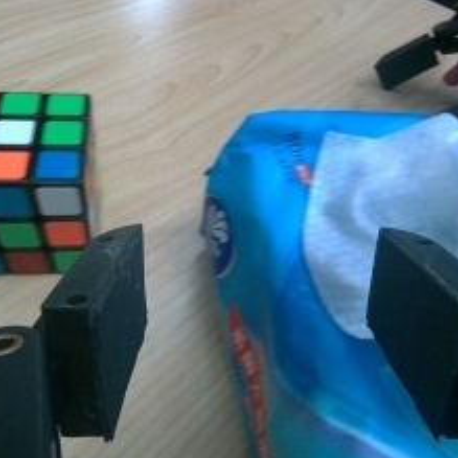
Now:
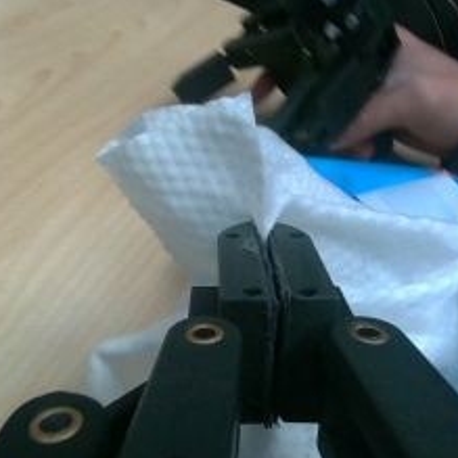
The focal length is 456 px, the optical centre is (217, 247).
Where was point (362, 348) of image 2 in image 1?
on the gripper
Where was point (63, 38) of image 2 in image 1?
[271, 20]
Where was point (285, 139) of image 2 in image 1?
out of view
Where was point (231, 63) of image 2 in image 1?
[437, 47]
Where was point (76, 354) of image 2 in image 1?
hidden
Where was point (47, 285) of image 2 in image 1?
hidden
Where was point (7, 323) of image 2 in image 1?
hidden
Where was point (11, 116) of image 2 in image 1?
[230, 79]
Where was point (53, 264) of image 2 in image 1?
hidden
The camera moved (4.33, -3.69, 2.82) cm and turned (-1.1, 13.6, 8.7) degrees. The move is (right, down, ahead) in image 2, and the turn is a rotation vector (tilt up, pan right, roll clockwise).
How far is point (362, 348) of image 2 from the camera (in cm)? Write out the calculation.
Same point in image 1: it moves with the camera, so can't triangulate
Estimated depth ≈ 6.9 cm
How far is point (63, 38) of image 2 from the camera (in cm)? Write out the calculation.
Same point in image 1: (271, 20)
Lens distortion: small
Corrected for the turn = (271, 20) rotated by (1.1, -13.6, -8.7) degrees = (126, 9)
Shift in x = 126 - 63 = 63 px
Pixels from centre = 126 - 217 = -91 px
Depth = (focal length · move right - pixels from centre · move ahead) / shift = (456 · 4.33 - (-91) · 2.82) / 63 = (1974.48 - (-256.62)) / 63 = 2231.1 / 63 = 35.4 cm
